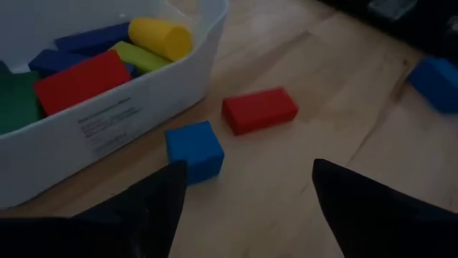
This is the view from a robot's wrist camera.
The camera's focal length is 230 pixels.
Prompt: How far past the fingertips, in the pointing direction, is the blue cube at pixel <195, 150>?
(A) 35 millimeters
(B) 66 millimeters
Response: (A) 35 millimeters

Prompt: Does the blue cube at pixel <195, 150> appear on the right-hand side relative to the gripper?
(A) Yes
(B) No
Response: (B) No

